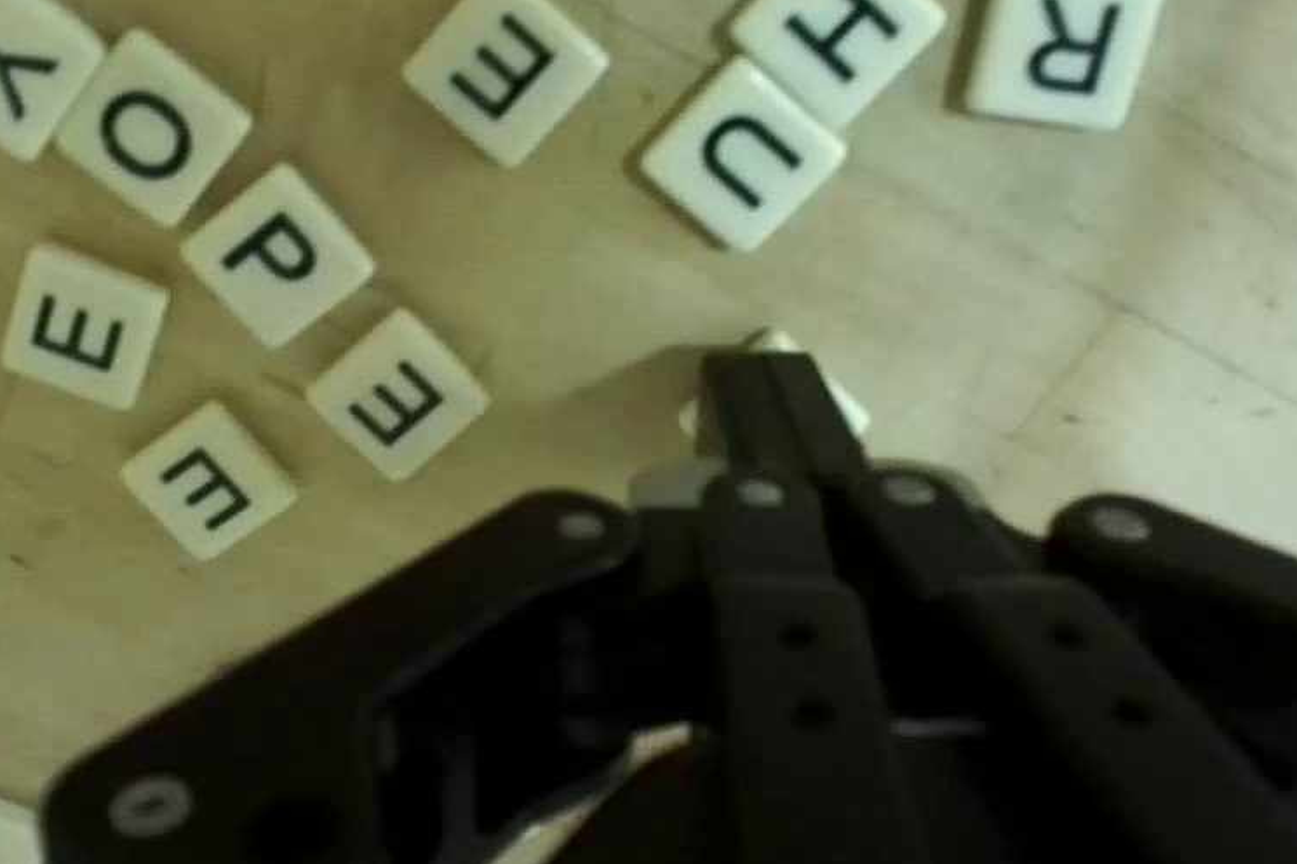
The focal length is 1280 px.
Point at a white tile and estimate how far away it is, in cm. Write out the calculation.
Location: (507, 65)
Edges: (451, 123), (556, 9)
Apparent size = √((556 − 451)² + (123 − 9)²) = 155 px
Real size ≈ 1.9 cm
Depth = focal length × real size ÷ apparent size = 1280 × 1.9 ÷ 155 = 15.7 cm
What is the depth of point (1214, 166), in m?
0.160
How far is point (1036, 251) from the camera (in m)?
0.165
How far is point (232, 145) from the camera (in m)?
0.161
